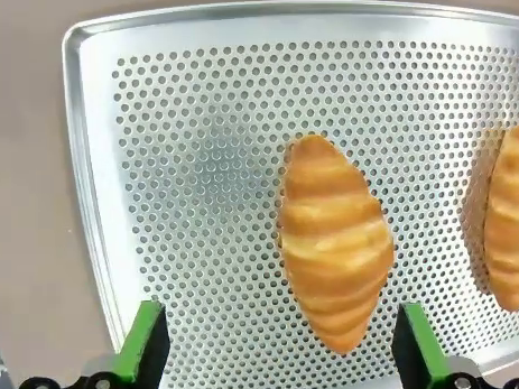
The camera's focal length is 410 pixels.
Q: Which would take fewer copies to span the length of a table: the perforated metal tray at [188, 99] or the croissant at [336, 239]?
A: The perforated metal tray
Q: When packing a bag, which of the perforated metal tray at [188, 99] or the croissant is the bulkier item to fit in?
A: The perforated metal tray
